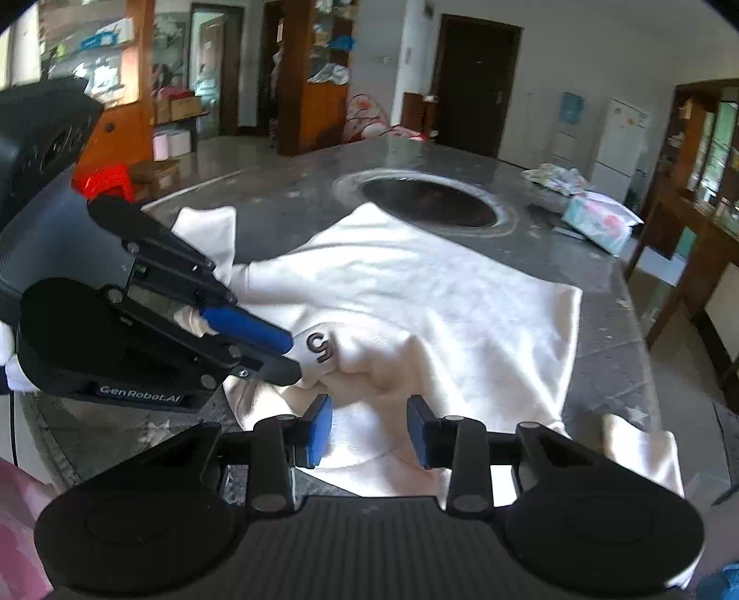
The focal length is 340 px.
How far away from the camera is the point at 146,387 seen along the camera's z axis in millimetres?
102

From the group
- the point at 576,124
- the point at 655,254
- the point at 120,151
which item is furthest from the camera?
the point at 576,124

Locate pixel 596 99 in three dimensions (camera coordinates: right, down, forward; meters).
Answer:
(2.686, -2.601, 2.734)

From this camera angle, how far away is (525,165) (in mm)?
3729

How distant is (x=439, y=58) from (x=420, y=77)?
51.0cm

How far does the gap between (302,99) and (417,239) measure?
10.821ft

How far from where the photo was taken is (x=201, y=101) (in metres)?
3.090

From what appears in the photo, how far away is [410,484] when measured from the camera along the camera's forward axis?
172 mm

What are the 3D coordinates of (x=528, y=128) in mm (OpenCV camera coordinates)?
(1991, -2386, 3466)

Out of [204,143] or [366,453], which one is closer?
[366,453]

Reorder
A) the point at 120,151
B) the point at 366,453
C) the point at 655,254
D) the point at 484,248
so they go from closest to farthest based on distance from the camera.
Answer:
the point at 366,453 < the point at 484,248 < the point at 120,151 < the point at 655,254

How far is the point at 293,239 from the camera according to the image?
1.228ft

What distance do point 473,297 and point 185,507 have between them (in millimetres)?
298

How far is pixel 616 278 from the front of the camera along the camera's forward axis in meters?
0.419

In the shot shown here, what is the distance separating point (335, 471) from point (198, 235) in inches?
12.02

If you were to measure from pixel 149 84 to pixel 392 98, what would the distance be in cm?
260.1

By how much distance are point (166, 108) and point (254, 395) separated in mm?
4166

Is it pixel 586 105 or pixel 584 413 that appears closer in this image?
pixel 584 413

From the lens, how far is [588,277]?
1.317 feet

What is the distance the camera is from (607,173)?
2885 millimetres

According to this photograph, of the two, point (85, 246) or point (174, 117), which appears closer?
point (85, 246)

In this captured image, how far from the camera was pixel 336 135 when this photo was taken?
3530 millimetres

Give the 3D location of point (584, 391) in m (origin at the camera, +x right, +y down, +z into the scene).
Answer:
(0.178, 0.060, 0.238)
